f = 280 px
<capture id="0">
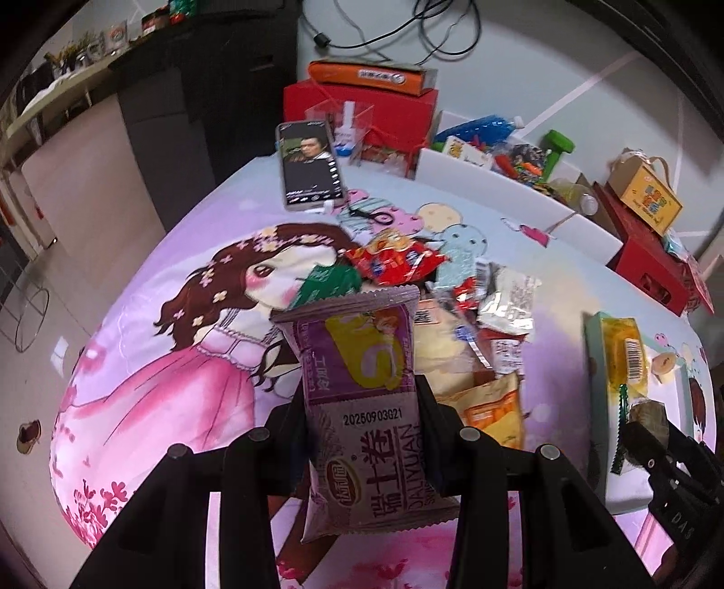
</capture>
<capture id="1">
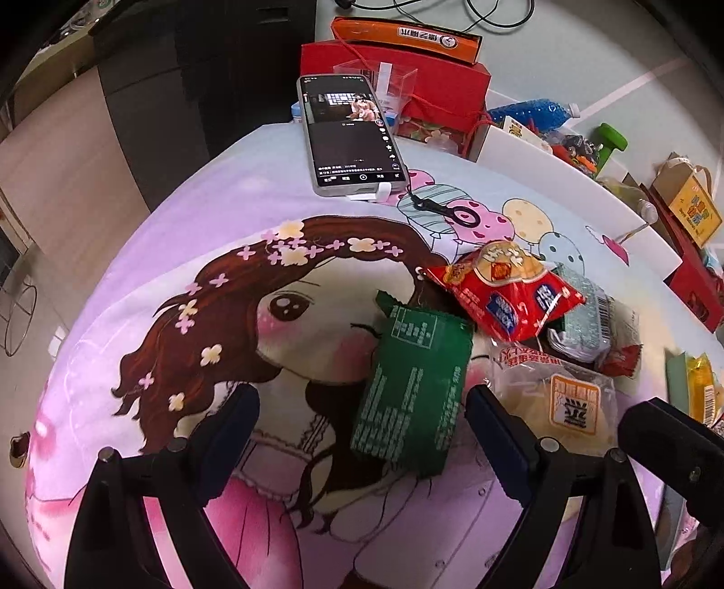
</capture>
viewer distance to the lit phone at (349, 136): 0.205 metres
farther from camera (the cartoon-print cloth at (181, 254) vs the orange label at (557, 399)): The cartoon-print cloth
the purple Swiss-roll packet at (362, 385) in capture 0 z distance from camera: 0.090 metres
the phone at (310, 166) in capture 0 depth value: 0.327 metres
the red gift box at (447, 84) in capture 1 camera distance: 0.303 metres
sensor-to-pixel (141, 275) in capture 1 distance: 0.146 metres
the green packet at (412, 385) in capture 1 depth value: 0.112 metres
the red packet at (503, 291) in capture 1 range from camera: 0.127 metres
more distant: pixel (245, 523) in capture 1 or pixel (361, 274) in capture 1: Pixel (361, 274) in capture 1
